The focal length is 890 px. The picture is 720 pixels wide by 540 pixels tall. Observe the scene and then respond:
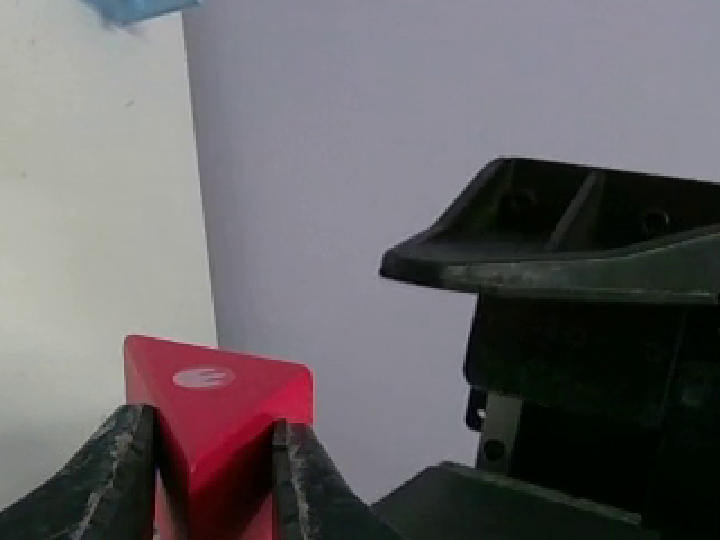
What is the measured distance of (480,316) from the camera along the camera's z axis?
0.766ft

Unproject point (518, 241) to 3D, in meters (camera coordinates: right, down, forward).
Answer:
(0.033, -0.006, 0.193)

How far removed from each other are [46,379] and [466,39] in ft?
1.588

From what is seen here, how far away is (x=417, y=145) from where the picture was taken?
2.693ft

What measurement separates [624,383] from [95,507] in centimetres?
15.6

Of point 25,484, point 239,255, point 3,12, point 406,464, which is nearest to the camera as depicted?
point 25,484

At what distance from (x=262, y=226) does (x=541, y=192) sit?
64.9 cm

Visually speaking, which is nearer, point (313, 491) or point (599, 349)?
point (313, 491)

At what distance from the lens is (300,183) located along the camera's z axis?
0.847 m

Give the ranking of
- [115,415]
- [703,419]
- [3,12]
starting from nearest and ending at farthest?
[115,415] < [703,419] < [3,12]

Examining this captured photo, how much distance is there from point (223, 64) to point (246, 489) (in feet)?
2.584

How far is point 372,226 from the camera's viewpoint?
826 mm

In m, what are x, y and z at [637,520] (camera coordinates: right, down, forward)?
(0.061, 0.056, 0.200)

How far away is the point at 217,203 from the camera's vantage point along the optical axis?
34.14 inches

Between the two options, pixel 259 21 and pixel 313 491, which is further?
pixel 259 21

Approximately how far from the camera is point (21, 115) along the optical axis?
0.561 meters

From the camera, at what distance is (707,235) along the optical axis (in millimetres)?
179

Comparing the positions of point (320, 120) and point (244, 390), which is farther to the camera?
point (320, 120)

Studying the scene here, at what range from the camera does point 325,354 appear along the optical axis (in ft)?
2.727

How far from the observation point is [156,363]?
0.151m

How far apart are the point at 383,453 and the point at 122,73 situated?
0.403 metres

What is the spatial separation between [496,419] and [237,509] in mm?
120

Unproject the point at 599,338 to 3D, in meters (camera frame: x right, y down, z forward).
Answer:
(0.058, 0.017, 0.223)
